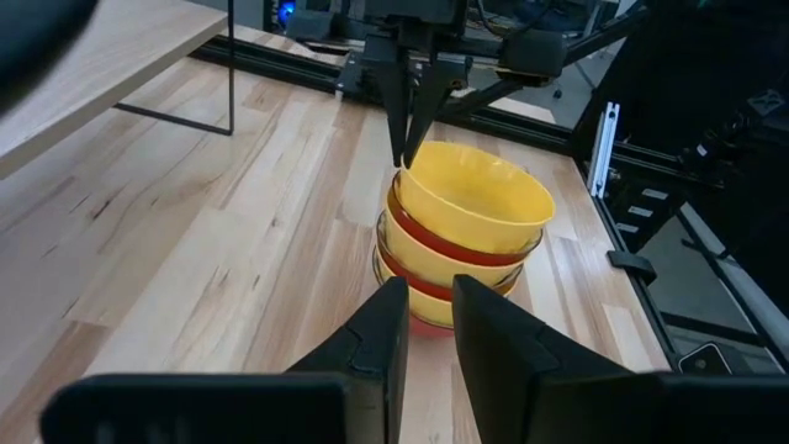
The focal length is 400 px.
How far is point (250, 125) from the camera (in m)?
0.54
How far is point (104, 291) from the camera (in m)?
0.31
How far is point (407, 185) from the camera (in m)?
0.27
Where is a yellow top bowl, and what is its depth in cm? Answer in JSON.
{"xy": [470, 195], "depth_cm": 33.1}
